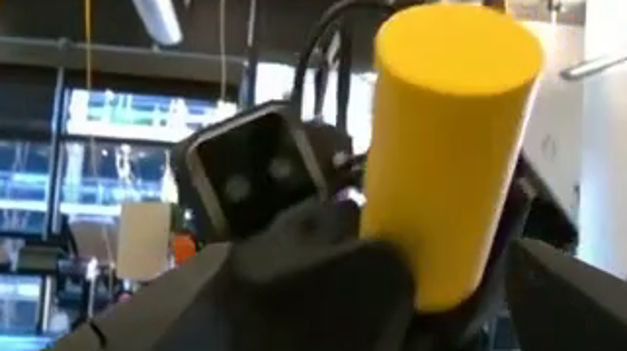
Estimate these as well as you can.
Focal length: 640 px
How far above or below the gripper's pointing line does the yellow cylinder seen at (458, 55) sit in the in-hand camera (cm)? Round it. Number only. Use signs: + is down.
-4
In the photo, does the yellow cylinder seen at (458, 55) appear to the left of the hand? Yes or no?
no
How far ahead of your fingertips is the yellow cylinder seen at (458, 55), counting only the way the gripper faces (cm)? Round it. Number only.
1
